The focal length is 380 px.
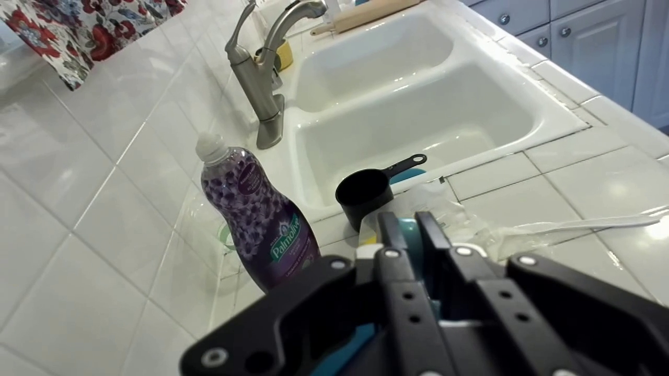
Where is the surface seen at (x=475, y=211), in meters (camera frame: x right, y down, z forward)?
(0.179, 0.027, 0.498)

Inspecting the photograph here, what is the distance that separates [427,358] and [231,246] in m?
0.575

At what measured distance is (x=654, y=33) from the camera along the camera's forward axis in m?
1.317

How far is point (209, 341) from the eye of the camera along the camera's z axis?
8.9 cm

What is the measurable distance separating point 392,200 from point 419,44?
80.8cm

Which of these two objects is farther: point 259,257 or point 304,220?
point 304,220

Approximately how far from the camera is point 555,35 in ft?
4.312

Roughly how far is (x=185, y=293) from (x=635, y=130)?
0.618 meters

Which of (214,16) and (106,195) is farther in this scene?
(214,16)

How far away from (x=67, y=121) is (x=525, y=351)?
1.512ft

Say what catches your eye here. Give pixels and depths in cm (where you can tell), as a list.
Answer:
- blue cup (413,243)
- sink (556,119): 57.5 cm

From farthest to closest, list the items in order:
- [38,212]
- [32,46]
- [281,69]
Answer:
[281,69] → [38,212] → [32,46]

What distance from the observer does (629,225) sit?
40.6 centimetres

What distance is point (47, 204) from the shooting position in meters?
0.343

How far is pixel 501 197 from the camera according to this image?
50.0cm

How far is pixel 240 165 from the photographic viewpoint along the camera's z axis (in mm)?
377

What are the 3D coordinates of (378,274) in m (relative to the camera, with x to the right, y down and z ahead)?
(0.013, 0.025, 0.117)

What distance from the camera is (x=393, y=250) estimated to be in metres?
0.130
